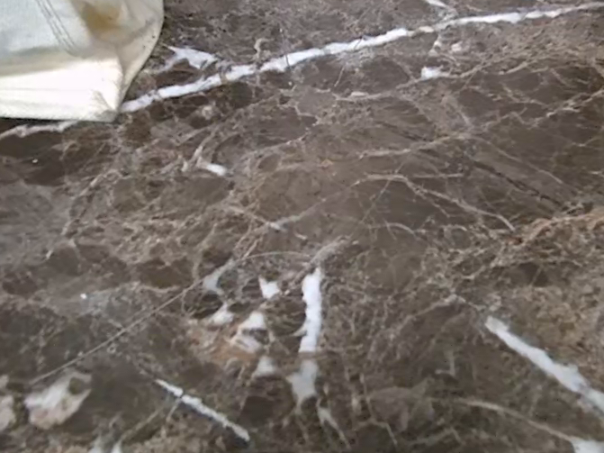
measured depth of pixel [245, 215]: 20.2 cm.
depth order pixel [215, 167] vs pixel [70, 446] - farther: Pixel [215, 167].
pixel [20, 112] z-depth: 21.9 cm.
